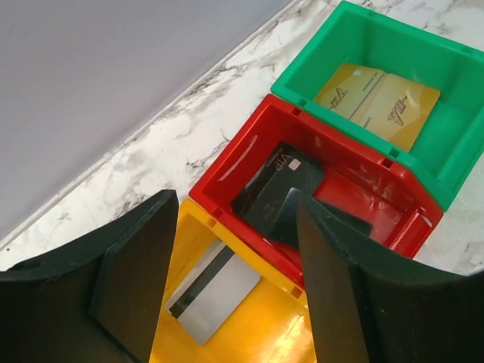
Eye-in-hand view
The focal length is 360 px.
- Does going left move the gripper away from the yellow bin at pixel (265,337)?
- Yes
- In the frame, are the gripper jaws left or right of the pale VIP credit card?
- Right
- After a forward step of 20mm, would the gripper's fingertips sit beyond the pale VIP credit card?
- No
